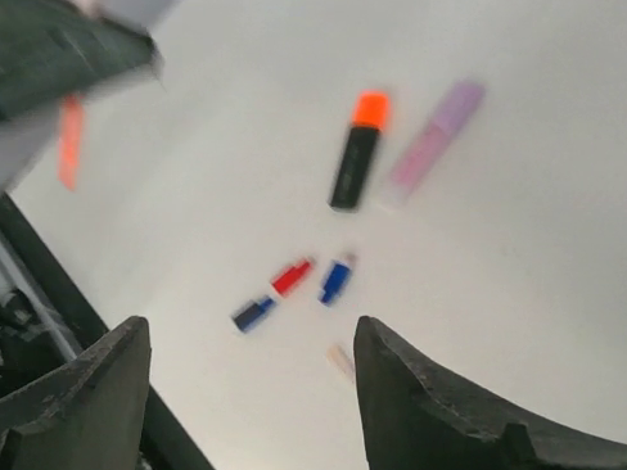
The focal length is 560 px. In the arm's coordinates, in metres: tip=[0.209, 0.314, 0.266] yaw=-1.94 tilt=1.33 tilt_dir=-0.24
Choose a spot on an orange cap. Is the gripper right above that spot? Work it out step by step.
Orange cap: pixel (373, 103)
Where the gripper would land: (432, 428)
Offset right in the image ≈ -0.015 m
Offset up in the image ≈ 0.261 m
Image right, in the arm's axes = (cos(yaw), sin(yaw)) = (cos(-1.94), sin(-1.94)) = (-0.361, -0.933)
Image up, in the arm's axes = (-sin(yaw), cos(yaw)) = (0.933, -0.361)
Move = offset right * image right + offset up * image up = -0.015 * (-0.361, -0.933) + 0.261 * (0.933, -0.361) = (0.249, -0.080) m
New position = tip + move = (0.209, 0.314) + (0.249, -0.080) = (0.458, 0.234) m
Length of the move = sqrt(0.249^2 + (-0.080)^2) = 0.262 m
Lined up (within 0.02 m)? 0.262 >= 0.02, so no
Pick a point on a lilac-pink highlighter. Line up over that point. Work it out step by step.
Lilac-pink highlighter: pixel (460, 103)
Where the gripper would land: (432, 428)
Offset right in the image ≈ 0.052 m
Offset up in the image ≈ 0.241 m
Image right, in the arm's axes = (cos(yaw), sin(yaw)) = (cos(-1.94), sin(-1.94)) = (-0.361, -0.933)
Image up, in the arm's axes = (-sin(yaw), cos(yaw)) = (0.933, -0.361)
Move = offset right * image right + offset up * image up = 0.052 * (-0.361, -0.933) + 0.241 * (0.933, -0.361) = (0.206, -0.136) m
New position = tip + move = (0.209, 0.314) + (0.206, -0.136) = (0.415, 0.178) m
Length of the move = sqrt(0.206^2 + (-0.136)^2) = 0.247 m
Lined up before the move (within 0.02 m)? 0.247 >= 0.02, so no
